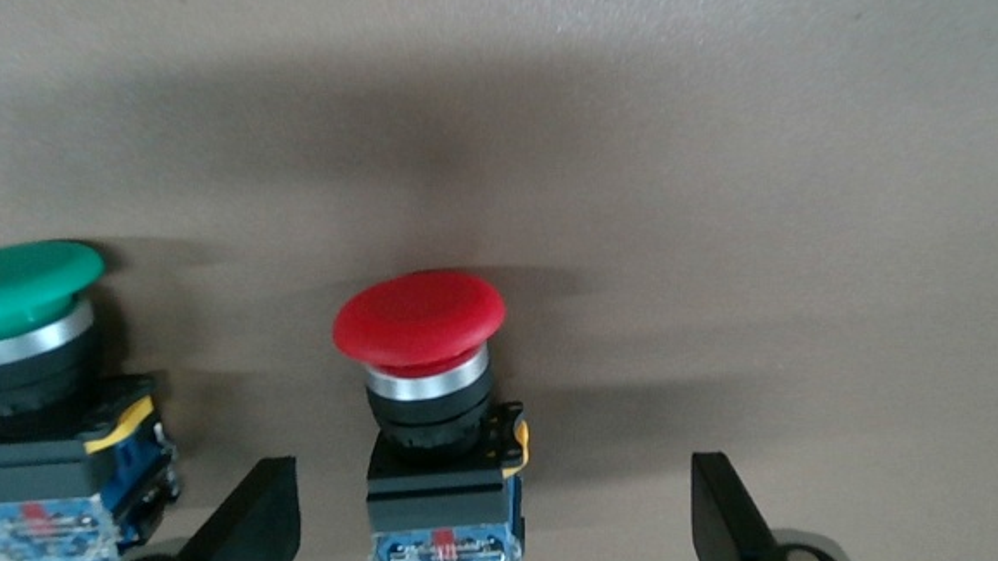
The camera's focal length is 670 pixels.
From the camera's view, can you rule out the red cap at pixel (415,325) being to the right of the green-capped button at pixel (30,280)?
=> No.
To move the view from the red cap at pixel (415,325) over to the green-capped button at pixel (30,280), should the camera pan left or right?
=> Left.
